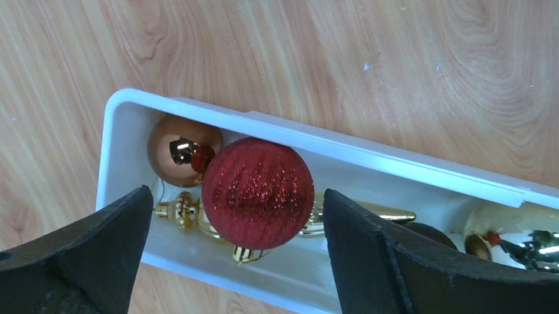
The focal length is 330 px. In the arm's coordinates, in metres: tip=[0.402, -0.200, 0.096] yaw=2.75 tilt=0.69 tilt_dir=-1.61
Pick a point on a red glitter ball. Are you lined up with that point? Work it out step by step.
Red glitter ball: pixel (256, 183)
Going straight down, the gripper lands at: (240, 189)
Offset right in the picture ≈ 0.007 m
Offset up in the picture ≈ 0.003 m
Picture right, in the arm's axes = (cos(yaw), sin(yaw)) = (cos(2.75), sin(2.75)) = (-0.924, 0.382)
Picture up, in the arm's axes = (-sin(yaw), cos(yaw)) = (-0.382, -0.924)
Move = offset right · picture right + offset up · picture up = 0.007 · (-0.924, 0.382) + 0.003 · (-0.382, -0.924) = (-0.008, 0.000) m
Goal = tip + move = (0.402, -0.200) + (-0.008, 0.000) = (0.394, -0.200) m
Length of the move = √((-0.008)² + 0.000²) = 0.008 m
Lined up (within 0.02 m)? 0.008 < 0.02, so yes
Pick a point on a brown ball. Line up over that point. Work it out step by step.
Brown ball: pixel (180, 137)
Going straight down, the gripper lands at: (240, 189)
Offset right in the picture ≈ -0.044 m
Offset up in the picture ≈ 0.017 m
Picture right, in the arm's axes = (cos(yaw), sin(yaw)) = (cos(2.75), sin(2.75)) = (-0.924, 0.382)
Picture up, in the arm's axes = (-sin(yaw), cos(yaw)) = (-0.382, -0.924)
Move = offset right · picture right + offset up · picture up = -0.044 · (-0.924, 0.382) + 0.017 · (-0.382, -0.924) = (0.034, -0.033) m
Goal = tip + move = (0.402, -0.200) + (0.034, -0.033) = (0.436, -0.233) m
Length of the move = √(0.034² + (-0.033)²) = 0.047 m
Already lined up (within 0.02 m)? 0.047 ≥ 0.02, so no
